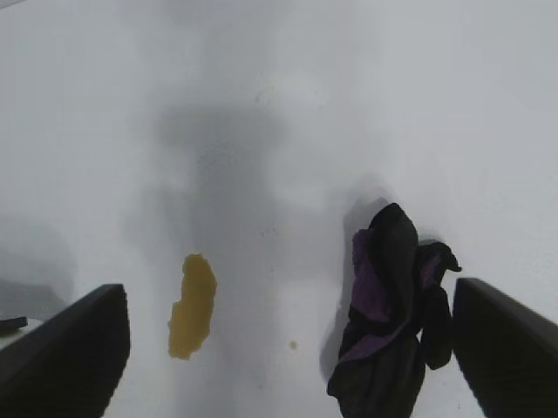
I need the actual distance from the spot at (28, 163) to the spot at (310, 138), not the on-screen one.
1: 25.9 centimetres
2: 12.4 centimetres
1
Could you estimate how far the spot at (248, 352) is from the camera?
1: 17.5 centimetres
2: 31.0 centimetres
2
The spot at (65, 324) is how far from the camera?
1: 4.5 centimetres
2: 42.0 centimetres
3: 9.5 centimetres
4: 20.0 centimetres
3
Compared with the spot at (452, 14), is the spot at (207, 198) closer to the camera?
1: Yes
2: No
2
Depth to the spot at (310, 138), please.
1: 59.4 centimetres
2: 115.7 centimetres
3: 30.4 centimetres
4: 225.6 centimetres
3
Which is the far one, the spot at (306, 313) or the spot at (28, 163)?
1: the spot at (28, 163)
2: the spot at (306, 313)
1
